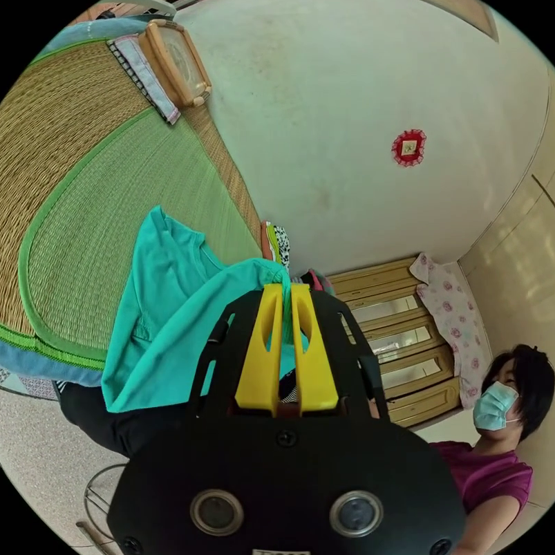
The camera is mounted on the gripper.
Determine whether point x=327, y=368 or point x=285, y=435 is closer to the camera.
point x=285, y=435
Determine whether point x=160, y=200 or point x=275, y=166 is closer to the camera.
point x=160, y=200
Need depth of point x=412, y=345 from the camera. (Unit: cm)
roughly 178.9 centimeters
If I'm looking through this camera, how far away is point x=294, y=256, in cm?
roughly 201.6 centimeters
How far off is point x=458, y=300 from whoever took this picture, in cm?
roughly 173.7 centimeters
